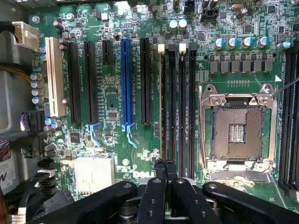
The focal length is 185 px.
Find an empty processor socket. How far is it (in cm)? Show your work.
Location: (236, 133)
Edges: (237, 159), (238, 106)
Size in pixels = sqrt((238 - 237)^2 + (159 - 106)^2) = 53 px
True size: about 5.6 cm
Depth = focal length * true size / size in pixels = 185 * 5.6 / 53 = 19.5 cm
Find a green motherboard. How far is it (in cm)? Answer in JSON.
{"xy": [140, 173], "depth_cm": 21.3}
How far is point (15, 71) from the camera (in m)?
0.194
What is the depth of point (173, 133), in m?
0.200
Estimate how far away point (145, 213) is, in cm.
7.6
